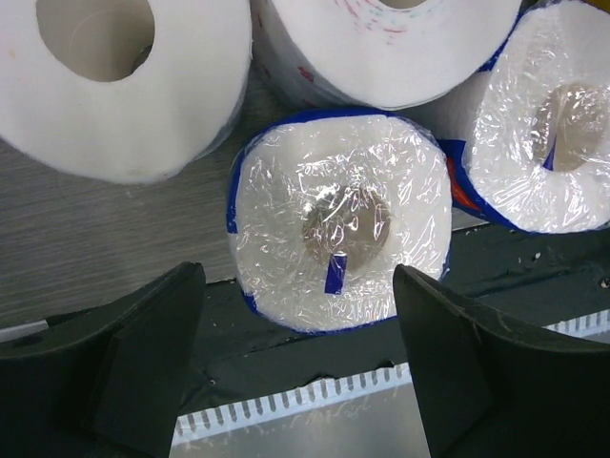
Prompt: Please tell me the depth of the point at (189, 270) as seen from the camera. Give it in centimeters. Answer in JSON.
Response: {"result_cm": 13.8}

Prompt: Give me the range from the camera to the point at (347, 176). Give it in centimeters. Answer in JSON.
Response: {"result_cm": 16.1}

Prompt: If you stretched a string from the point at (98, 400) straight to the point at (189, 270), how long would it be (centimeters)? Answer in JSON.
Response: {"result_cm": 6.7}

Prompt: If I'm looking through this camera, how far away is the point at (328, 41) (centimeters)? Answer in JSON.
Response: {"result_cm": 14.3}

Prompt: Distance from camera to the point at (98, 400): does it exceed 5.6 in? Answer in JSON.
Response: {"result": false}

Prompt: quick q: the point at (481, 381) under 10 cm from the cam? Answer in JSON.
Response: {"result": true}

